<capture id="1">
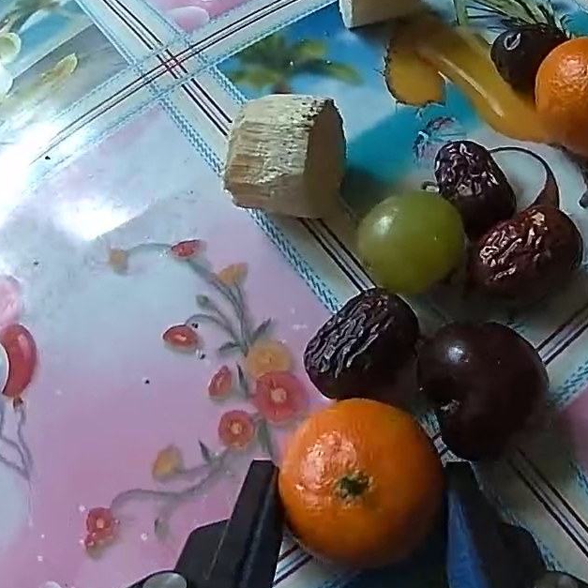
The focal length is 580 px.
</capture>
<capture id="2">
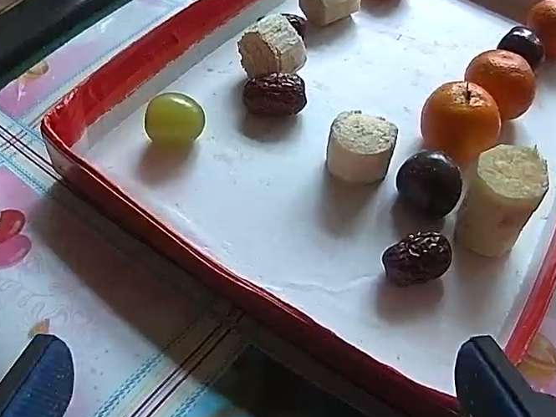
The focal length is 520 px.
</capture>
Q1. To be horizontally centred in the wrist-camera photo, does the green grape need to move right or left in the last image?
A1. right

